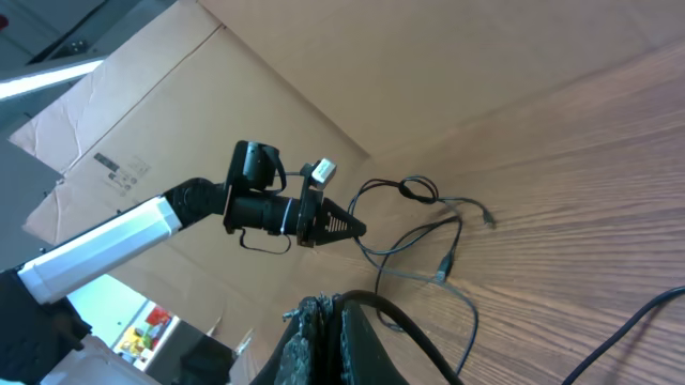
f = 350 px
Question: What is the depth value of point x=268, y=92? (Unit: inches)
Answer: Around 44.7 inches

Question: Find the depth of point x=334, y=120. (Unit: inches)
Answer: Around 44.9 inches

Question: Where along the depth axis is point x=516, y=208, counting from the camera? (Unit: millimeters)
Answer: Around 476 millimeters

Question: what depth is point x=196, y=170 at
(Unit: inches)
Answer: Around 40.8 inches

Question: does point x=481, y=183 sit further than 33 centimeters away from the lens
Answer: Yes

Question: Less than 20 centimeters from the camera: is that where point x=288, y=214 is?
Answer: No

